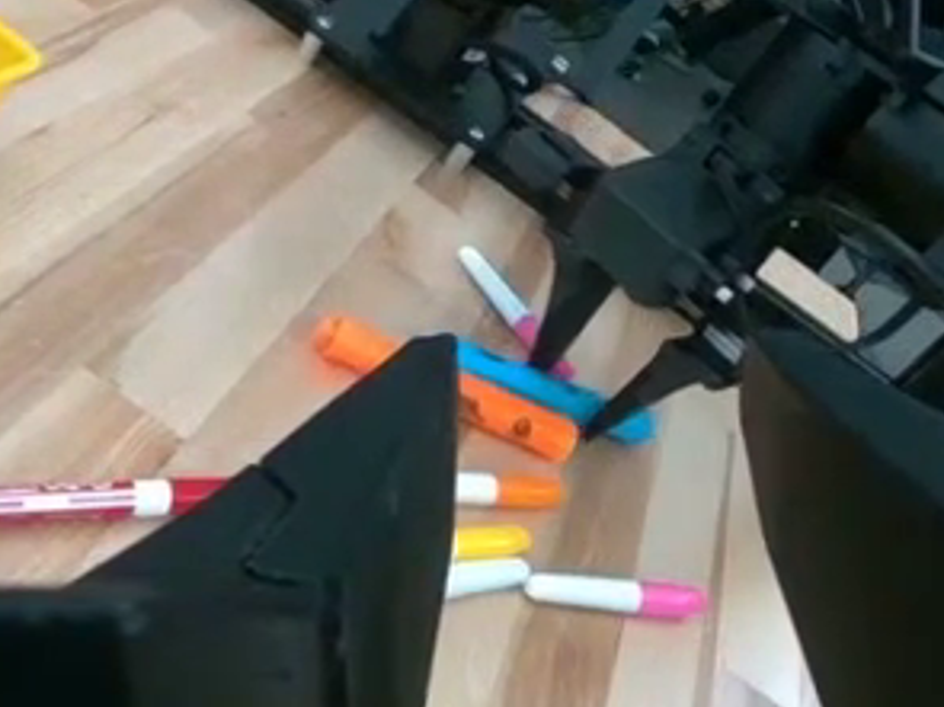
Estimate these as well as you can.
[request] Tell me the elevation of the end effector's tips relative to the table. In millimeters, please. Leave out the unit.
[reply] 223
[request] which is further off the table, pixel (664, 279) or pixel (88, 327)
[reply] pixel (664, 279)
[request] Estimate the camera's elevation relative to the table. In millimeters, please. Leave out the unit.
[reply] 280
